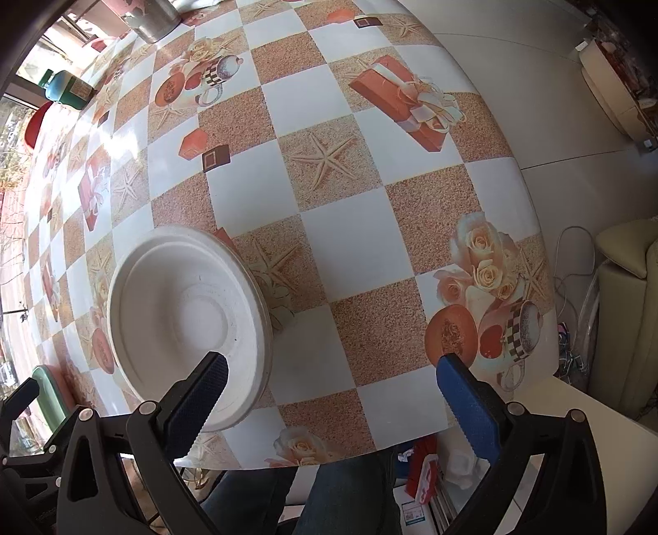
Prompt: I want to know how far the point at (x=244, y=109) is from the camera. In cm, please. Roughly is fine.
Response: 17 cm.

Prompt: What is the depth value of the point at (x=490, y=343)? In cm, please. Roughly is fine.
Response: 16 cm.

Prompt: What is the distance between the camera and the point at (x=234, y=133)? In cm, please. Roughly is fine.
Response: 17 cm.

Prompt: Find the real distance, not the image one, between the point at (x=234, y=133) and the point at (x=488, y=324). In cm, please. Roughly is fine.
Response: 24 cm.

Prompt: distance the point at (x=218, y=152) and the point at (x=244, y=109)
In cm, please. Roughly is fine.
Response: 4 cm.

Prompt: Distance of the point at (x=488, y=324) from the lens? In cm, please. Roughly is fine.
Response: 15 cm.

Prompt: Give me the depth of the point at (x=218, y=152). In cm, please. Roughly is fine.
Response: 17 cm.

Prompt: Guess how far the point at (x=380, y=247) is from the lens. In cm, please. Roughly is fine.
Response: 16 cm.

